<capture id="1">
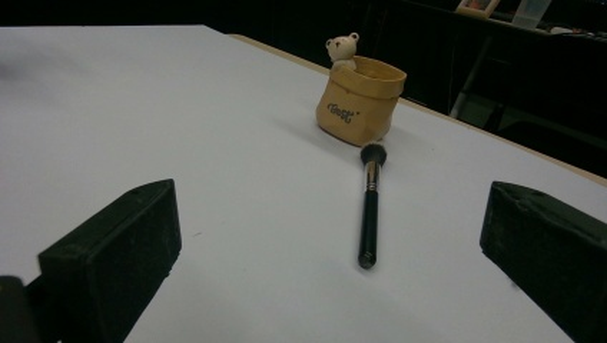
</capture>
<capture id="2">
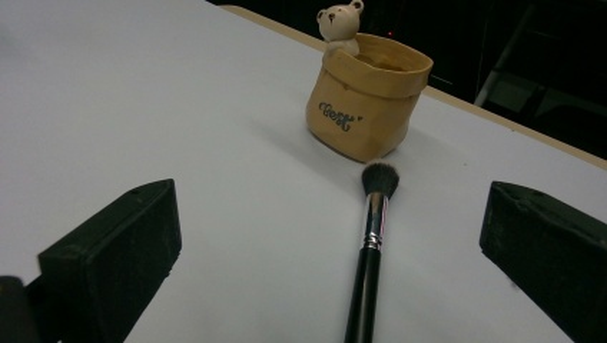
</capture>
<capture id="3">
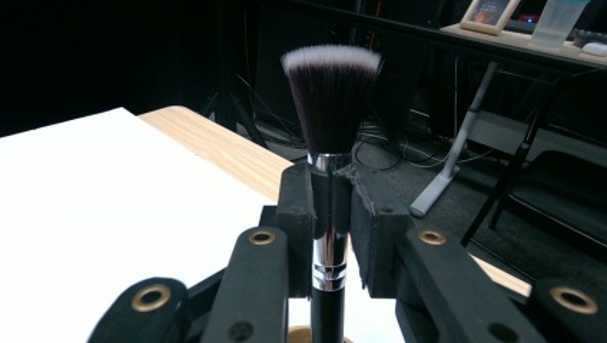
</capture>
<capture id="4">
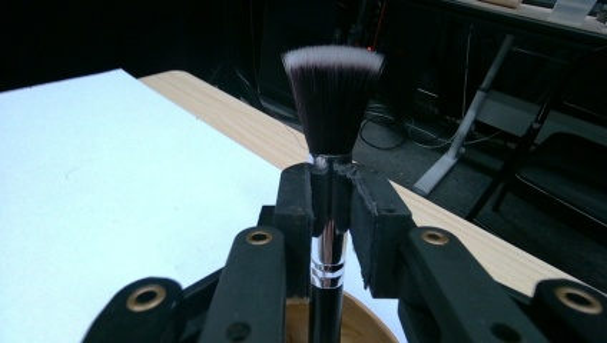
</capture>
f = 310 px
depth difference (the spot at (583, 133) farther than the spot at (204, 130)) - 0.739 meters
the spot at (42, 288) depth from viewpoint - 0.212 meters
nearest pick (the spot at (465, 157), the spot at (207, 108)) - the spot at (207, 108)
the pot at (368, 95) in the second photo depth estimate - 0.210 meters
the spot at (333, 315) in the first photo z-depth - 0.173 meters
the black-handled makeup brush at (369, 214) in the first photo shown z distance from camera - 0.230 meters
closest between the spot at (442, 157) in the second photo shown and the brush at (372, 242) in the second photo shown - the brush at (372, 242) in the second photo shown
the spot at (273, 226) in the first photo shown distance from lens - 0.221 meters
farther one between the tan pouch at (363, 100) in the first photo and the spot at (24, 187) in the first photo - the tan pouch at (363, 100) in the first photo
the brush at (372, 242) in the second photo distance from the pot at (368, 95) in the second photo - 0.099 meters
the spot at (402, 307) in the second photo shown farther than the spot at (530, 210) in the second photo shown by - 0.082 meters
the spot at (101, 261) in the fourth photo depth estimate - 0.232 meters
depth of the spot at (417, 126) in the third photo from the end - 0.306 meters
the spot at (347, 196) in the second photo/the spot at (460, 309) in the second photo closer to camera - the spot at (460, 309) in the second photo
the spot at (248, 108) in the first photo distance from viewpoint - 0.378 meters
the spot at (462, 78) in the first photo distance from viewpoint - 1.678 meters
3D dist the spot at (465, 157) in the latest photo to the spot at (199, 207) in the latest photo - 1.641 meters
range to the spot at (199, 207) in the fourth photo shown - 0.284 meters
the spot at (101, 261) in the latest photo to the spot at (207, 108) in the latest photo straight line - 0.290 meters
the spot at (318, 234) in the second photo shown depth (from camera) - 0.184 meters
